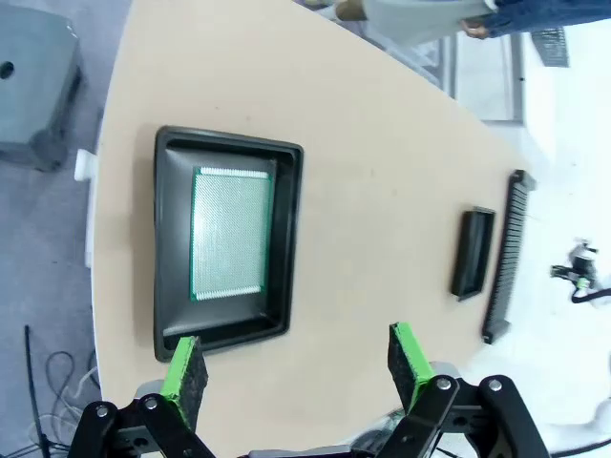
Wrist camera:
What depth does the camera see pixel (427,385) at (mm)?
97
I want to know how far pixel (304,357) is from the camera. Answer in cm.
40
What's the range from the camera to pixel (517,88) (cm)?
97
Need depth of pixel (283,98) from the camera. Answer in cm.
33
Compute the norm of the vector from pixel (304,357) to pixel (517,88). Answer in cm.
114
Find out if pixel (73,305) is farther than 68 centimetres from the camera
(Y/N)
Y
